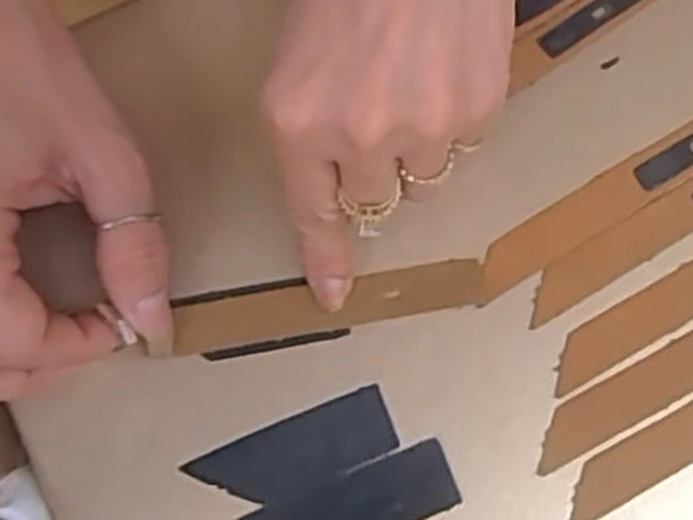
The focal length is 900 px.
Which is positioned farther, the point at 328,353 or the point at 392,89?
the point at 328,353

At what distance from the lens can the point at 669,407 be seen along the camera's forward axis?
28.8 centimetres

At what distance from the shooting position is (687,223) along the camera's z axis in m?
0.30

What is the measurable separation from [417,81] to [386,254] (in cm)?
8.2

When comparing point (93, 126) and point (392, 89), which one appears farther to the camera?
point (93, 126)

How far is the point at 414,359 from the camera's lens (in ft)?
1.00

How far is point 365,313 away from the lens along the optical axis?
30.8 centimetres

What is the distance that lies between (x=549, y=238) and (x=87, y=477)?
6.63 inches

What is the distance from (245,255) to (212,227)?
15 mm

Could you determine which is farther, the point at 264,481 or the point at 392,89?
the point at 264,481

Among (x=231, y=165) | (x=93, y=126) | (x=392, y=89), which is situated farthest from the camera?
(x=231, y=165)

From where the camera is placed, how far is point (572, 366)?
0.970 feet

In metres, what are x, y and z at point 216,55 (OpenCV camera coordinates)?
(-0.046, -0.076, 0.338)

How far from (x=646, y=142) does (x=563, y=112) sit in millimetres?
32

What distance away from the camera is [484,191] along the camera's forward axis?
312 millimetres

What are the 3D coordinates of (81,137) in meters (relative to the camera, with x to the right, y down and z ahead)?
(-0.077, -0.037, 0.281)

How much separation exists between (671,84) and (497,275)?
0.320ft

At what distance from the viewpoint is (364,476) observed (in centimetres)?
29.7

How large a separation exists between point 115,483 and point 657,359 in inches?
7.06

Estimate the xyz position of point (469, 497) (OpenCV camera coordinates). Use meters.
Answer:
(0.040, 0.076, 0.291)

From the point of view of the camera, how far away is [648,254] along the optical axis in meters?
0.30

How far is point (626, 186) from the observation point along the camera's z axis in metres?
0.30

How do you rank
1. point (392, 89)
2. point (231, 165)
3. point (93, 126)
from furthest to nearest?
point (231, 165) → point (93, 126) → point (392, 89)
